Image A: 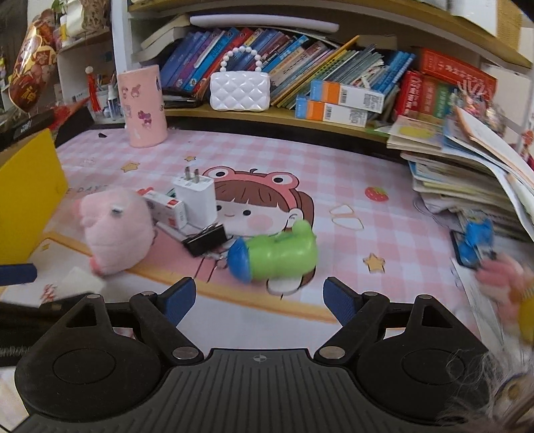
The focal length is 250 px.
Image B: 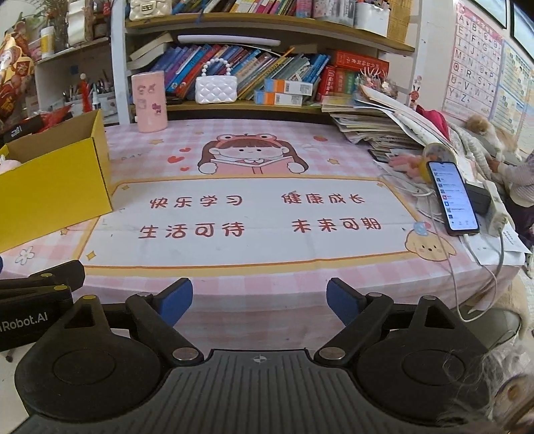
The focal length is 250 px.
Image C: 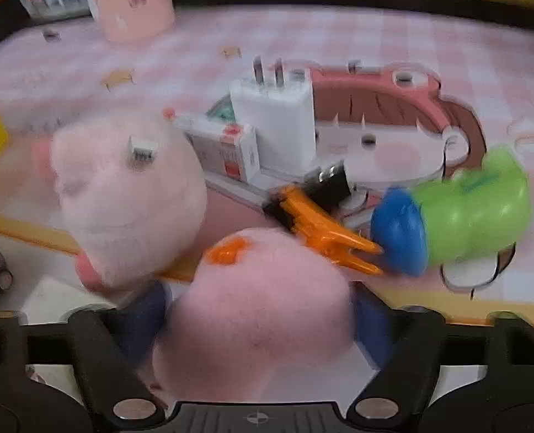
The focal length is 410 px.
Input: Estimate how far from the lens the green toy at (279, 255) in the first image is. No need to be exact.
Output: ~200 mm
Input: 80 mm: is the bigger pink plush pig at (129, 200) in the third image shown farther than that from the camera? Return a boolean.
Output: True
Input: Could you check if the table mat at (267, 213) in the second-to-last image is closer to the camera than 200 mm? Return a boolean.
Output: False
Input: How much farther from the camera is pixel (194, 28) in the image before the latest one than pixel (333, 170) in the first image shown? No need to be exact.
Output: 190 mm
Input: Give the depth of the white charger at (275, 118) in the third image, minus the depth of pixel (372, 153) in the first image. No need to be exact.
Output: -233 mm
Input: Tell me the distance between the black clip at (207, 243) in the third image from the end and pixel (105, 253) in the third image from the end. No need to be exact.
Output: ~102 mm
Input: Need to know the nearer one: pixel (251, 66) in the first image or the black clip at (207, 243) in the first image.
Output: The black clip at (207, 243) in the first image
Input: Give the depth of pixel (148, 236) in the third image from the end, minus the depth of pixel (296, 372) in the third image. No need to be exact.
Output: 55 mm
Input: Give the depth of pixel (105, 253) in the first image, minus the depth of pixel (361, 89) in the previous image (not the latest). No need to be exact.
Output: -404 mm
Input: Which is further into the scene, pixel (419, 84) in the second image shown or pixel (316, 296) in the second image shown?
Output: Pixel (419, 84) in the second image shown
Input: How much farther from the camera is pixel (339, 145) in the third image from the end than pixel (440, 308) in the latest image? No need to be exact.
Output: 306 mm
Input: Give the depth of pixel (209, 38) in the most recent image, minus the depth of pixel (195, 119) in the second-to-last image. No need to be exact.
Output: -283 mm
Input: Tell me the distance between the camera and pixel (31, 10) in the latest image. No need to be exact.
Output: ~616 mm
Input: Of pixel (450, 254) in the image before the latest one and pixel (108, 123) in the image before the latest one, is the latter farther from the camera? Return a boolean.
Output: True
